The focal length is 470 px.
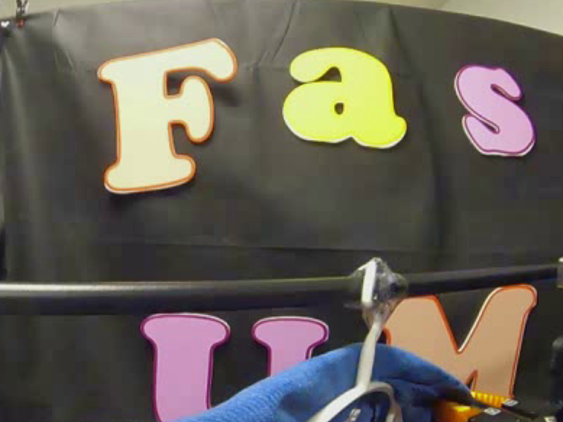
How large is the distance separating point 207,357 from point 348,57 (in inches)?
26.35

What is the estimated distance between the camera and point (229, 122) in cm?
79.5

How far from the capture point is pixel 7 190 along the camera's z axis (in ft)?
2.414

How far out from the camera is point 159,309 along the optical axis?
0.685ft

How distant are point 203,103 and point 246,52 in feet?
0.525

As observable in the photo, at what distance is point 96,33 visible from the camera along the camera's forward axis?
0.844m

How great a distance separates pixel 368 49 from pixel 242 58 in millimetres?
257

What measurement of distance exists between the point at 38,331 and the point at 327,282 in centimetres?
65.5

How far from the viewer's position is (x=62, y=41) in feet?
2.740

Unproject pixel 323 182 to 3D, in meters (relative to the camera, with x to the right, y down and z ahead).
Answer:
(0.072, -0.053, 0.776)

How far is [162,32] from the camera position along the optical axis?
2.794 feet

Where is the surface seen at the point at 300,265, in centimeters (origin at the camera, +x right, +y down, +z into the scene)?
(3.2, 9.5, 73.5)

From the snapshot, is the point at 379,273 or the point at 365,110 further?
the point at 365,110

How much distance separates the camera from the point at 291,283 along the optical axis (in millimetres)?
248

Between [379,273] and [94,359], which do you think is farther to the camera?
[94,359]

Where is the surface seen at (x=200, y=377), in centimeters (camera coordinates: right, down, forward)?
(-12.0, 31.4, 71.6)

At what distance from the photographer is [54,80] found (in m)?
0.804

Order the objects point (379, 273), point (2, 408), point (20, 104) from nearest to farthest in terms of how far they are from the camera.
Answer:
1. point (379, 273)
2. point (2, 408)
3. point (20, 104)

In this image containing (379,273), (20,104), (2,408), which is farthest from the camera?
(20,104)

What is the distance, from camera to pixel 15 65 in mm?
810

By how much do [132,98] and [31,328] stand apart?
512mm

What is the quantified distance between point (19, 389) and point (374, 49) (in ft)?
3.274
